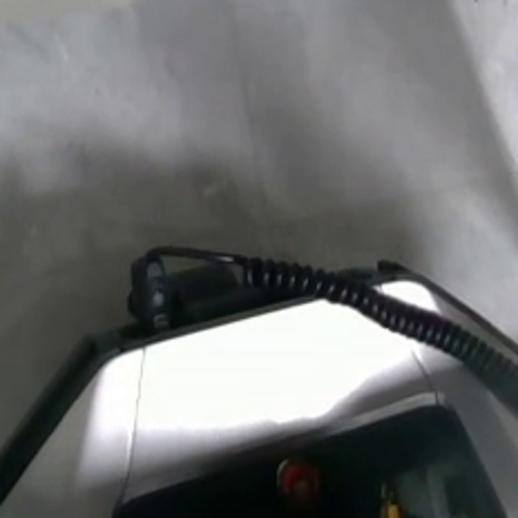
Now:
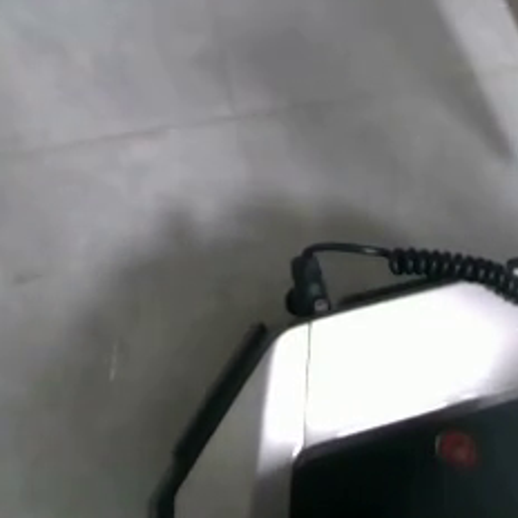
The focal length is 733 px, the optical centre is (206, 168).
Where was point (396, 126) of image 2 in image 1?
[430, 226]
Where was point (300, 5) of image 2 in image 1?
[341, 93]
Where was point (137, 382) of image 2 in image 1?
hidden
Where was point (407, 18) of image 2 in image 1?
[451, 108]
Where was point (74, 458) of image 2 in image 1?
out of view
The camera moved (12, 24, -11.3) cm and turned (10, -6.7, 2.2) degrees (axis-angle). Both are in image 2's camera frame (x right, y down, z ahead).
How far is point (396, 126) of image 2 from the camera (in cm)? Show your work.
Same point in image 1: (430, 226)
Lens distortion: small
Corrected for the turn = (430, 226) rotated by (-10, 6.7, -2.2) degrees = (541, 353)
Parallax in y = 353 - 126 = 227 px
Pixels from centre = 353 - 168 = 185 px
Depth = (focal length × move down - pixels from centre × move ahead) / parallax = (733 × 24 - 185 × (-11.3)) / 227 = (17592 - (-2090.5)) / 227 = 19682.5 / 227 = 86.7 cm
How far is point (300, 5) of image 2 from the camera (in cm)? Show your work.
Same point in image 1: (341, 93)
Lens distortion: small
Corrected for the turn = (341, 93) rotated by (-10, 6.7, -2.2) degrees = (431, 214)
Parallax in y = 214 - 5 = 209 px
Pixels from centre = 214 - 168 = 46 px
Depth = (focal length × move down - pixels from centre × move ahead) / parallax = (733 × 24 - 46 × (-11.3)) / 209 = (17592 - (-519.8)) / 209 = 18111.8 / 209 = 86.7 cm
